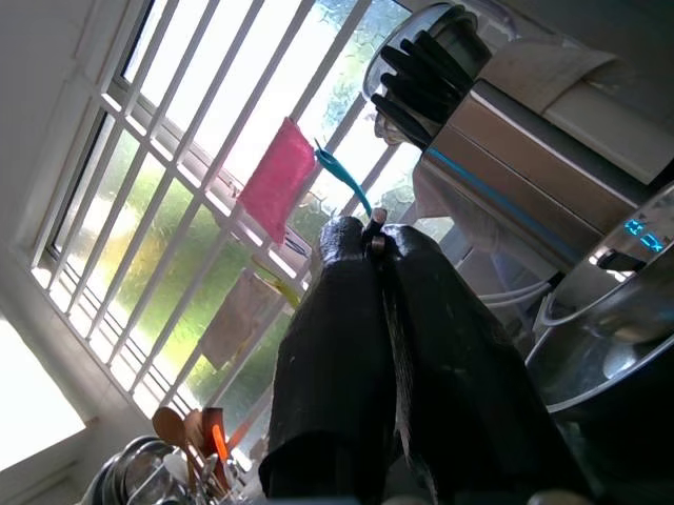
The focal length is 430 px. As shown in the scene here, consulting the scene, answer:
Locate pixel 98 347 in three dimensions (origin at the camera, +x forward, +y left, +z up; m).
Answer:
(1.163, 0.668, -0.289)

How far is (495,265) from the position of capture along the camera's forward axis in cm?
63.2

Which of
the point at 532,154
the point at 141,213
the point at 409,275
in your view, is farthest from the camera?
the point at 141,213

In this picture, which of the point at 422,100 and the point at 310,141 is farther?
the point at 310,141

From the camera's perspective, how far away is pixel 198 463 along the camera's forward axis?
0.890 m

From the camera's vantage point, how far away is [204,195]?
3.075 feet

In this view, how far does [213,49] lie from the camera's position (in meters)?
0.897

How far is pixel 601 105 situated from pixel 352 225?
0.512 m

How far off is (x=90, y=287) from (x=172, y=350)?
330 mm

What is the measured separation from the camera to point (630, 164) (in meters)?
0.445

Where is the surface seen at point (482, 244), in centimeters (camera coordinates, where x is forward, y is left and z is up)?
(53.4, -19.0, 0.1)

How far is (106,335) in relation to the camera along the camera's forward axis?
1.167m

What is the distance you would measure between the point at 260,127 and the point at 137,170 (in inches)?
14.34

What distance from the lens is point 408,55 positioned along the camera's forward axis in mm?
452

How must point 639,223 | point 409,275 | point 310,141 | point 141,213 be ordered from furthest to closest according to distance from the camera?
point 141,213 > point 310,141 > point 639,223 > point 409,275

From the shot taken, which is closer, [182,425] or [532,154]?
[532,154]

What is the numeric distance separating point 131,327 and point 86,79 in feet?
2.130

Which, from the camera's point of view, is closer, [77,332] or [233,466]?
[233,466]

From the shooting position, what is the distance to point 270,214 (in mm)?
854

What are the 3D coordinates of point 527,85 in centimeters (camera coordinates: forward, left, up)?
(48.5, -22.6, 18.8)

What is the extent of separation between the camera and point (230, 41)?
87.3 centimetres

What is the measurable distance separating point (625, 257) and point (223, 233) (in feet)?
2.650

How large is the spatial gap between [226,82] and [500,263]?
0.671 m
